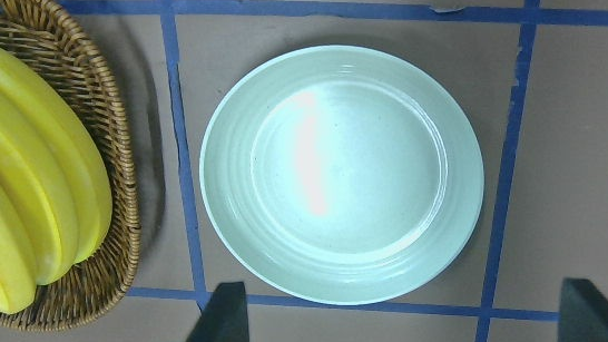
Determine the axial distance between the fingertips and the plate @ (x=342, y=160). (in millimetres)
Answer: 217 millimetres.
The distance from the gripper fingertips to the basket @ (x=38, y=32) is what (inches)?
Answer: 12.6 inches.
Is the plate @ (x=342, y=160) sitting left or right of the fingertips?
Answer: Left.
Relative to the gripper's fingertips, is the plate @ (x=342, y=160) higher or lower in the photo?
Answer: Higher.
